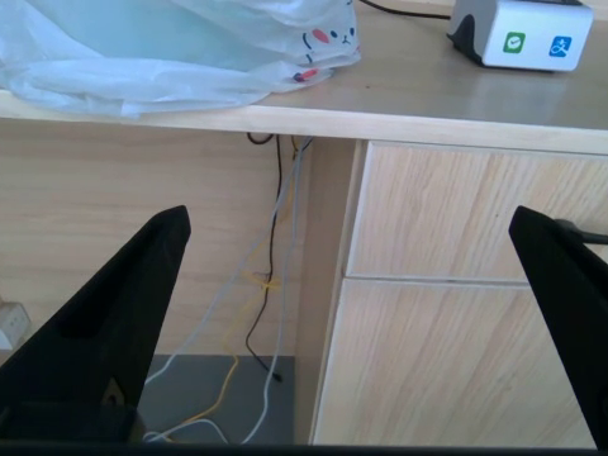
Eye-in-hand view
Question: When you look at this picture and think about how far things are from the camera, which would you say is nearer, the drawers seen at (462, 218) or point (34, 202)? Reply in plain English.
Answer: Out of the drawers seen at (462, 218) and point (34, 202), closest to the camera is the drawers seen at (462, 218).

